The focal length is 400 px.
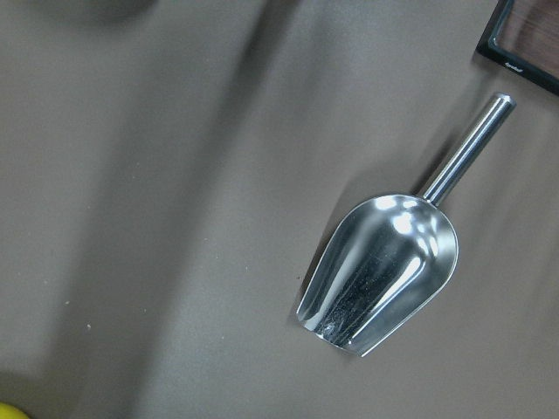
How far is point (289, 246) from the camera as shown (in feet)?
1.15

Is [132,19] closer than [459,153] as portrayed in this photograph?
No

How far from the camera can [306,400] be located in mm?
363

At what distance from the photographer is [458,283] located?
0.36 m

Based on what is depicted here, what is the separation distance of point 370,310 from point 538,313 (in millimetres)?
165

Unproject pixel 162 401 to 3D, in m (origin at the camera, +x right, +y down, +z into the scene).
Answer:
(-0.104, 0.170, 0.354)

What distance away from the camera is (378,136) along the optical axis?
34.6cm

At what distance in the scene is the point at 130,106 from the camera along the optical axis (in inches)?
13.00

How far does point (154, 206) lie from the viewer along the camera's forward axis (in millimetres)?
339

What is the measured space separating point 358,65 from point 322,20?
0.154 ft

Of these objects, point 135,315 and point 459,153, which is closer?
point 459,153

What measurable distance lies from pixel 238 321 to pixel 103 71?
237 millimetres

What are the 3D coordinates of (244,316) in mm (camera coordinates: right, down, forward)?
(-32, 95, 352)

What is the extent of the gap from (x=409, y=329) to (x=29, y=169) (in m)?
0.35

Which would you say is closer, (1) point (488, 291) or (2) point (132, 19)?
(2) point (132, 19)

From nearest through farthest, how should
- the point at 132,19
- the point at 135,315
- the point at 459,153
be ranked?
the point at 459,153
the point at 132,19
the point at 135,315

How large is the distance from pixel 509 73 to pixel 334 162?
17.0 cm

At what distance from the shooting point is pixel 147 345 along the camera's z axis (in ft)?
1.15

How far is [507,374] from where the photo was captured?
0.37 meters

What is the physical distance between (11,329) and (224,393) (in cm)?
18.8

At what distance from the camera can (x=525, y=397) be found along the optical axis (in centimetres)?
37.7

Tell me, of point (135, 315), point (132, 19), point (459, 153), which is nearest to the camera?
point (459, 153)

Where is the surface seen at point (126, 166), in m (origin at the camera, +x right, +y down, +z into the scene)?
(-0.128, -0.035, 0.334)
